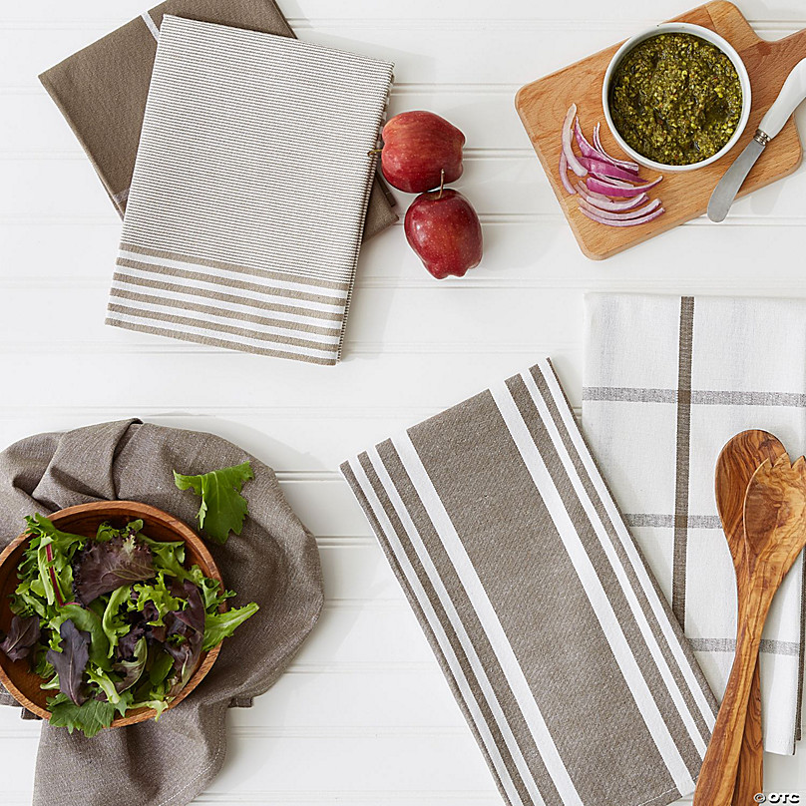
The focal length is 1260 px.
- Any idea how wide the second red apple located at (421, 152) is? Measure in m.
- Approximately 0.075 m
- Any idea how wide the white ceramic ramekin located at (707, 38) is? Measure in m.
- Approximately 0.133 m
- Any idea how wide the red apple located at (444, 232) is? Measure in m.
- Approximately 0.080 m
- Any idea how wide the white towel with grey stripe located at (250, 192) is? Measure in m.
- Approximately 0.215 m
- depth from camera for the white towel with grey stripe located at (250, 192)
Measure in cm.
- Approximately 116.0 cm
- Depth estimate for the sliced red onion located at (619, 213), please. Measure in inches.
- Approximately 45.8 in
